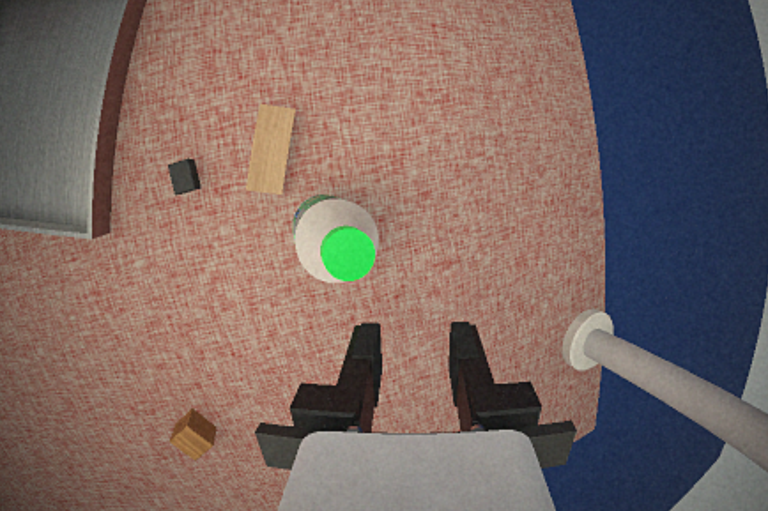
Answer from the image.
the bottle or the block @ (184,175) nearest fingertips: the bottle
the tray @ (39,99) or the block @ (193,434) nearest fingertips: the block
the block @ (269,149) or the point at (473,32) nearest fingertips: the block @ (269,149)
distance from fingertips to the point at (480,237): 250mm
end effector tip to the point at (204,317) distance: 250mm
